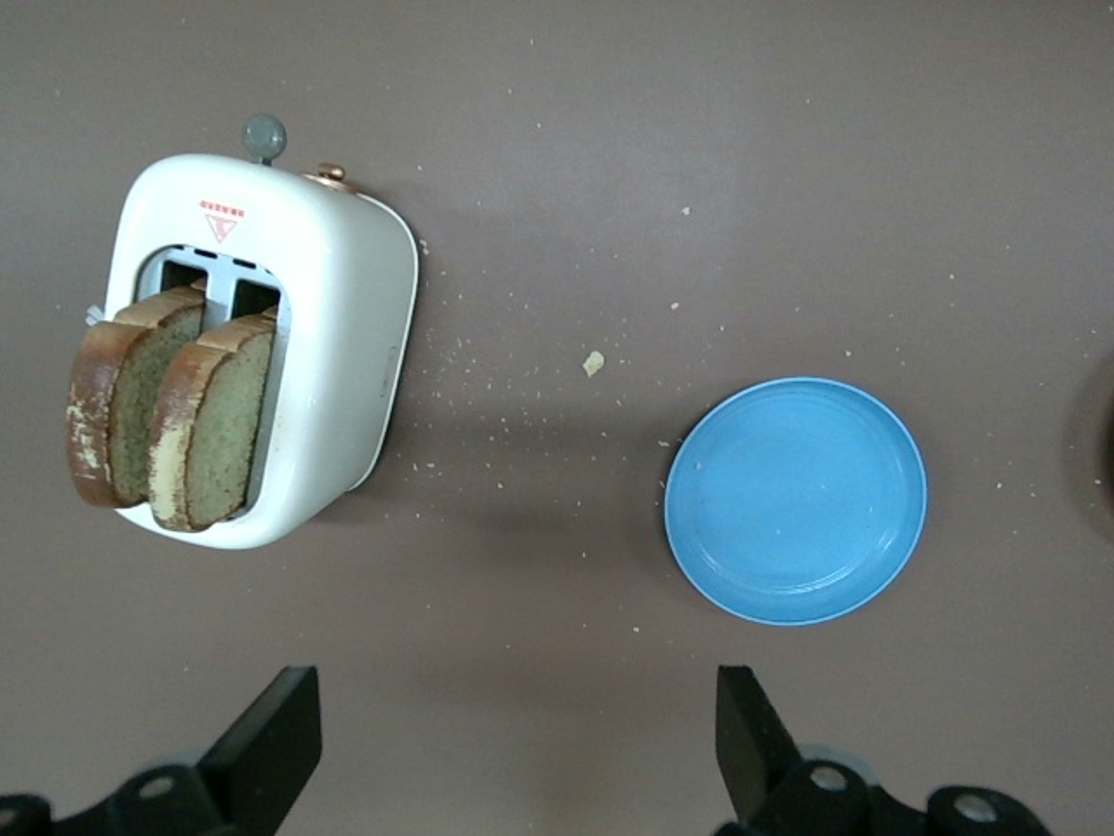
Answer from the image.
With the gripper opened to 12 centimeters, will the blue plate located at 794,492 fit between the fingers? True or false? False.
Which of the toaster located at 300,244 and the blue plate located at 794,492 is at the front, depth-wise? The toaster.
